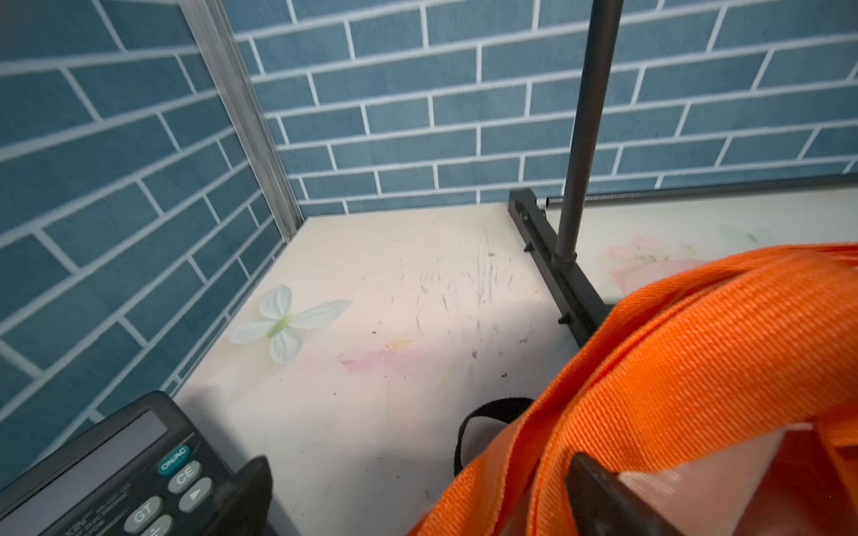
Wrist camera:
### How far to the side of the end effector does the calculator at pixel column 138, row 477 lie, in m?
left by 0.159

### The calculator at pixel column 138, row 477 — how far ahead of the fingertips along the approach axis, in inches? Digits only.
1.7

